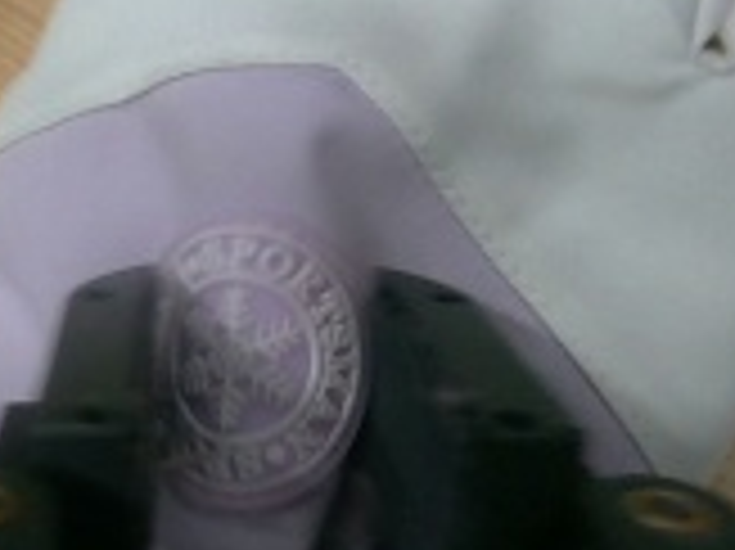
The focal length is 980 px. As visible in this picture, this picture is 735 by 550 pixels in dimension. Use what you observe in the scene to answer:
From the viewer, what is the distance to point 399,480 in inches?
3.43

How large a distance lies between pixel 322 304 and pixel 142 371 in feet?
0.073

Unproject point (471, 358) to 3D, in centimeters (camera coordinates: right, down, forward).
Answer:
(0.8, 0.7, 8.7)

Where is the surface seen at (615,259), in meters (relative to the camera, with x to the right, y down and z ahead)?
(0.025, -0.002, 0.110)

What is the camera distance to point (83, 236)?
117 millimetres

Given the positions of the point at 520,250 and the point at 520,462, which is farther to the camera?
the point at 520,250

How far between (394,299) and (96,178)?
44 mm

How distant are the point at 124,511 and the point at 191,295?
31mm

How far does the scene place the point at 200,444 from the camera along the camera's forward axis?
0.093 metres

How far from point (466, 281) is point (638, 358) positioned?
19 mm

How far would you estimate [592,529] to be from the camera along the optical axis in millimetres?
71

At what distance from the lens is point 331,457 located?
0.308ft

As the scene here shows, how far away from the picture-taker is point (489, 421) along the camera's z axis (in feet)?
0.252

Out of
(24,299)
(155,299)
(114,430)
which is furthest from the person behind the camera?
(24,299)

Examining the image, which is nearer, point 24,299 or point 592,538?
point 592,538

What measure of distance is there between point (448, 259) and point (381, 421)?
0.082ft

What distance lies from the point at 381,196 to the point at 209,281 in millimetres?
25

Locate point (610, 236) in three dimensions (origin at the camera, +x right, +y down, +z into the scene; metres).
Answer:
(0.025, -0.004, 0.111)

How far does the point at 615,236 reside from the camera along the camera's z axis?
11.1cm

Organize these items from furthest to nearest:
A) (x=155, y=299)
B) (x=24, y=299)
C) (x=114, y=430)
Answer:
(x=24, y=299) > (x=155, y=299) > (x=114, y=430)

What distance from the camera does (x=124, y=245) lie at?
115 mm

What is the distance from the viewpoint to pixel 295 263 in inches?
3.87

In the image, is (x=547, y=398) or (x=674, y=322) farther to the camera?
(x=674, y=322)
